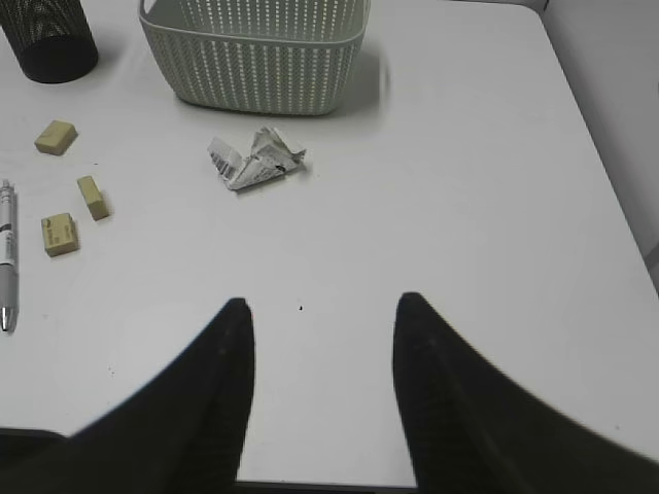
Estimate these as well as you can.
Query: Which is nearer to us in this shot, point (29, 151) or point (253, 27)?
Options: point (29, 151) | point (253, 27)
Result: point (29, 151)
Query: Point (387, 22) is it farther from camera than the pale sage-green perforated basket located at (258, 62)?
Options: No | Yes
Result: Yes
Query: Estimate, in the real 3D scene, the distance from point (563, 457) to the pale sage-green perforated basket located at (258, 62).
Options: 26.2 inches | 16.9 inches
Result: 16.9 inches
Query: Check the photo: how much farther is point (373, 234) than point (563, 457)?
Options: 14.1 inches | 9.2 inches | 6.0 inches
Result: 14.1 inches
Query: Say whether point (115, 305) sits closer to the lens than point (569, 439) does.
Options: Yes | No
Result: No
